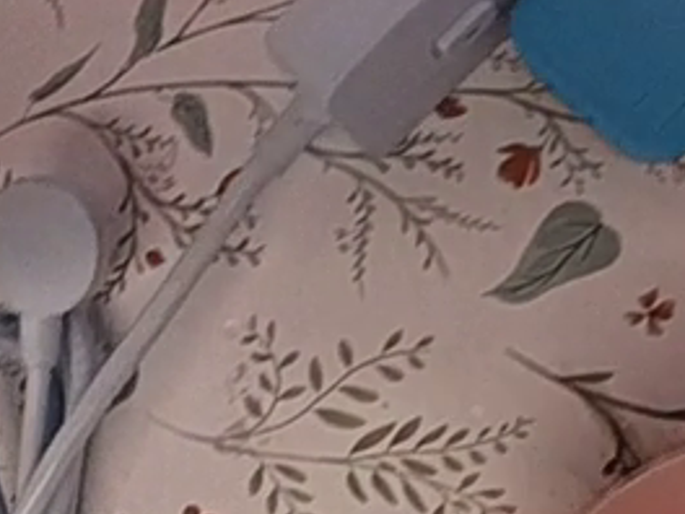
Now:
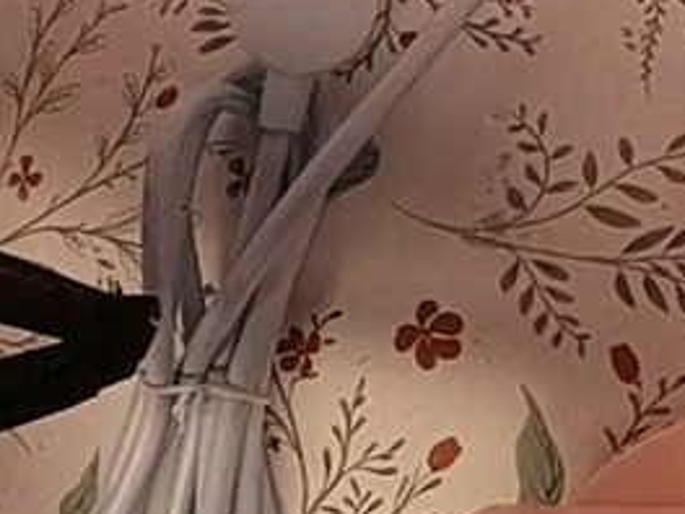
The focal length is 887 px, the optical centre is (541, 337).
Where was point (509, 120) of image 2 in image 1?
[243, 332]
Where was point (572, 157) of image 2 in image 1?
[299, 363]
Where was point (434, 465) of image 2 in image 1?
out of view
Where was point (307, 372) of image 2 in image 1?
out of view
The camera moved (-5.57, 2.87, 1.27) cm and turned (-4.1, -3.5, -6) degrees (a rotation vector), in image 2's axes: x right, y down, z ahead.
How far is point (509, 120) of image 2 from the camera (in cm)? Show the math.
Match in image 1: (243, 332)
Lens distortion: too large to triangulate
Depth ≈ 21.5 cm
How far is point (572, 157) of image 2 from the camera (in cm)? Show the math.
Match in image 1: (299, 363)
Lens distortion: small
With the camera's turn undone = (299, 363) rotated by (4.1, 3.5, 6) degrees = (358, 277)
Disparity in x = 358 - 572 = -214 px
Pixels from centre = 358 - 541 = -183 px
Depth = (focal length × move right - pixels from centre × move ahead) / disparity = (887 × (-5.57) - (-183) × 1.27) / (-214) = (-4940.59 - (-232.41)) / (-214) = -4708.18 / (-214) = 22.0 cm
